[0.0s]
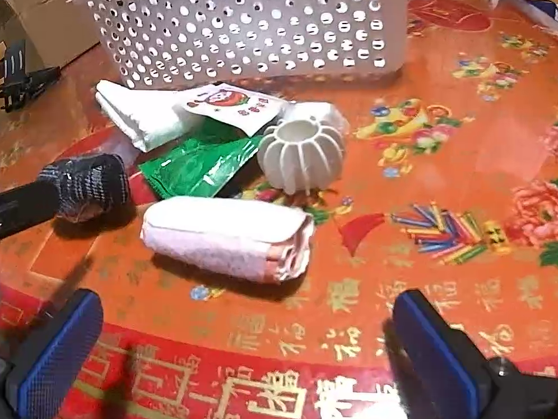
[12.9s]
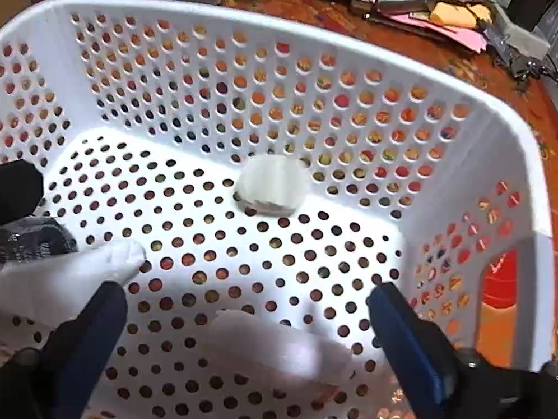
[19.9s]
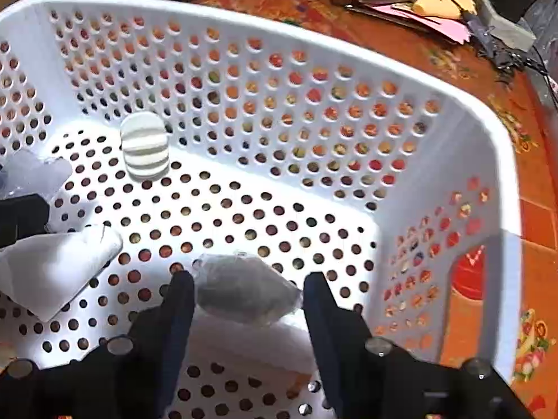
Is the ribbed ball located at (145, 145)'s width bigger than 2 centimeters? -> yes
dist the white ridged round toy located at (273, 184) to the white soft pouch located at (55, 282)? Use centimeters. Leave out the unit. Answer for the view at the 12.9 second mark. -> 15.1
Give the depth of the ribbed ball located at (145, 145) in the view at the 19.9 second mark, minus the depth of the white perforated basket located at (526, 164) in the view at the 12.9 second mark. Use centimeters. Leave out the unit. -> 10.1
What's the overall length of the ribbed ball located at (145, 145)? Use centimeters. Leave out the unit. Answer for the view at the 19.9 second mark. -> 4.6
